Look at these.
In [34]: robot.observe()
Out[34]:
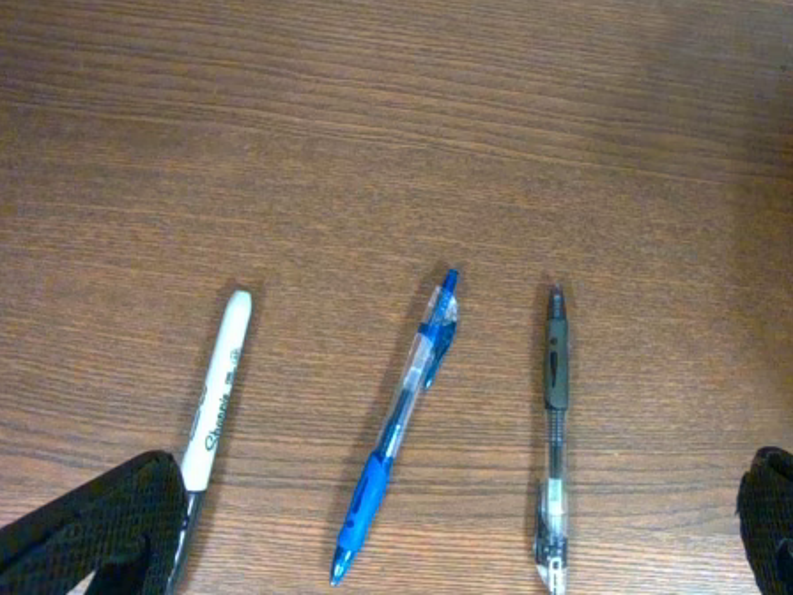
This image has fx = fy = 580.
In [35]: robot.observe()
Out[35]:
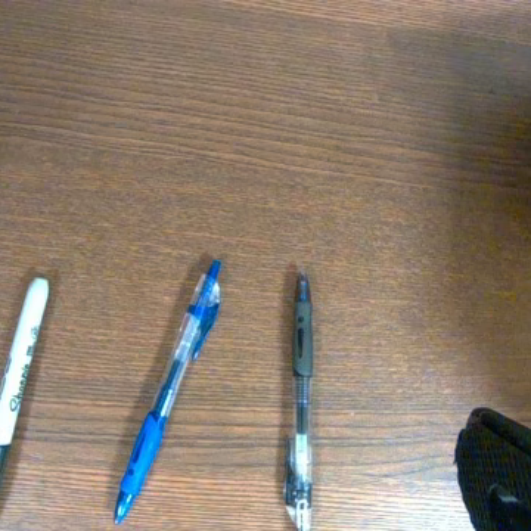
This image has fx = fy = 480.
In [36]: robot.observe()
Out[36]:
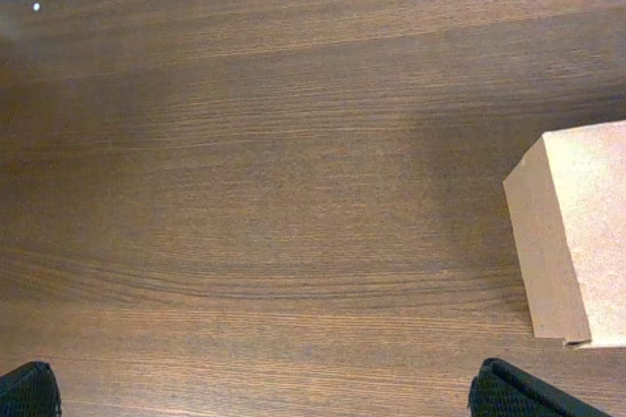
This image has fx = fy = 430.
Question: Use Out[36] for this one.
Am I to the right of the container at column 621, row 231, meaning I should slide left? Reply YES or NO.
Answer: NO

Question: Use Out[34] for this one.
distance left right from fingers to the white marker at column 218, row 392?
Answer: left by 109 mm

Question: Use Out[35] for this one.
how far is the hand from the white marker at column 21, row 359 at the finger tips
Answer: 187 mm

